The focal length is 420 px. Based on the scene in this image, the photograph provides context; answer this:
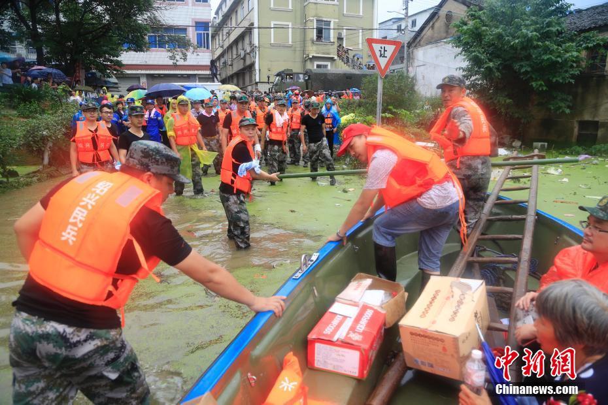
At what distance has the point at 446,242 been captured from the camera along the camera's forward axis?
16.1 feet

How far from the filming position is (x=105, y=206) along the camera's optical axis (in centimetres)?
159

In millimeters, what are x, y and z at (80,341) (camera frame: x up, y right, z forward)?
(-550, -884, 1649)

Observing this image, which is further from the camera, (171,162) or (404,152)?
(404,152)

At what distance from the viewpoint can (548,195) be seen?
25.8ft

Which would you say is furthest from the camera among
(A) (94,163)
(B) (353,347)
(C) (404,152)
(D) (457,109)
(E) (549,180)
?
(E) (549,180)

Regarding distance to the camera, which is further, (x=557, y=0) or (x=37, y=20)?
(x=37, y=20)

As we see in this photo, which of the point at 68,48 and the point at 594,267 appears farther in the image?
the point at 68,48

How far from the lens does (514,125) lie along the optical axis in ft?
51.2

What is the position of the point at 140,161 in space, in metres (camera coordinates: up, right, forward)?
(0.18, -0.72, 1.83)

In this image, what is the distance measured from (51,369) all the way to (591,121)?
16.9m

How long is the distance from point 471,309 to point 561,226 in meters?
2.16

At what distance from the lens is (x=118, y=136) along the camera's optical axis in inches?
289

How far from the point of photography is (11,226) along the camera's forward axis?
6.40 m

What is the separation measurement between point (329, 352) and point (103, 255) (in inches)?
52.5

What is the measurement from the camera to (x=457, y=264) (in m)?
3.16

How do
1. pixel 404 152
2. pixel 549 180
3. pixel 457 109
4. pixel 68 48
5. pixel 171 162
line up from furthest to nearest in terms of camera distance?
pixel 68 48 > pixel 549 180 > pixel 457 109 > pixel 404 152 > pixel 171 162

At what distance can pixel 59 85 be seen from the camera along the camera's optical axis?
59.9 ft

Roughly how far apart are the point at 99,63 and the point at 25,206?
18.1 meters

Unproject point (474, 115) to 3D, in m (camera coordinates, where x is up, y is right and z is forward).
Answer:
(0.89, 1.74, 4.24)

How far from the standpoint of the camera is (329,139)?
1084cm

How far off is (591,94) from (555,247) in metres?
13.3

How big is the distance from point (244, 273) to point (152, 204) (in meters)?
3.18
